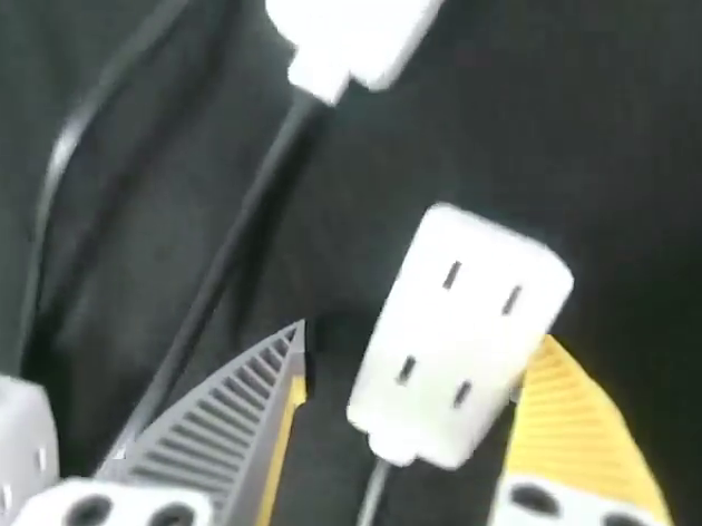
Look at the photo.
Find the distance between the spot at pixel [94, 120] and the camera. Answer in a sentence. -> It's roughly 107 mm from the lens.
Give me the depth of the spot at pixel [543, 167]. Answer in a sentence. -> It's about 103 mm away.
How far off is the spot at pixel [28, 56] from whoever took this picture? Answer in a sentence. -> It's about 105 mm away.
